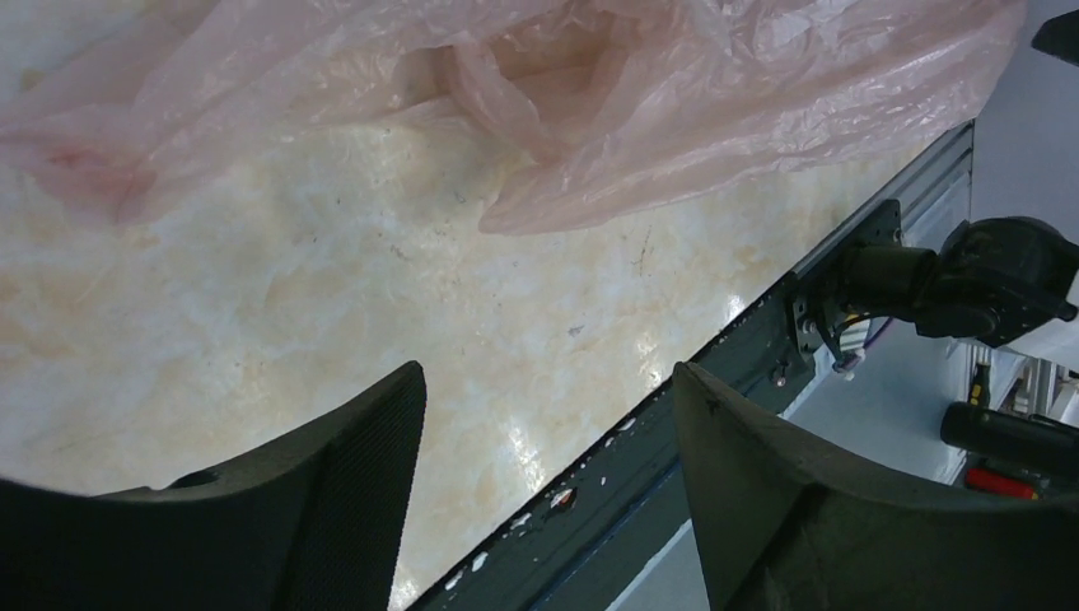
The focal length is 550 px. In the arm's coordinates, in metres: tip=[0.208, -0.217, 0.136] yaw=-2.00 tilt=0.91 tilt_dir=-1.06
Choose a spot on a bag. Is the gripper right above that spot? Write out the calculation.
Bag: at (661, 98)
Spot straight below the gripper: (381, 309)
Error right in the image ≈ 0.080 m
Error up in the image ≈ 0.086 m
Image right, in the arm's axes = (cos(yaw), sin(yaw)) = (cos(-2.00), sin(-2.00)) = (-0.416, -0.909)
Image up, in the arm's axes = (-sin(yaw), cos(yaw)) = (0.909, -0.416)
Move = error right × image right + error up × image up = 0.080 × (-0.416, -0.909) + 0.086 × (0.909, -0.416) = (0.045, -0.108) m
New position = tip + move = (0.208, -0.217) + (0.045, -0.108) = (0.253, -0.325) m
Length of the move = √(0.045² + (-0.108)²) = 0.117 m
Lined up (within 0.02 m)? 0.117 ≥ 0.02, so no
